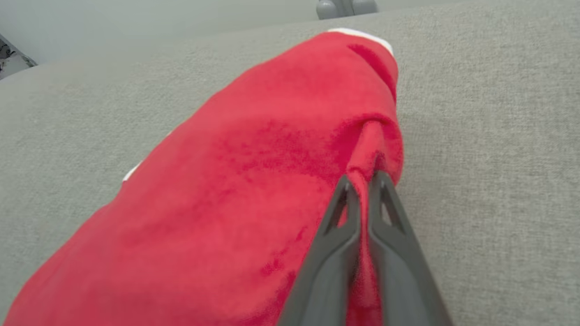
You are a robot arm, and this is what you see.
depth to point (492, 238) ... 0.132 metres
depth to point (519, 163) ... 0.146 metres
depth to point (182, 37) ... 0.819 metres
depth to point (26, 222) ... 0.271 metres
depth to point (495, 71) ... 0.187 metres
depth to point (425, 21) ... 0.247 metres
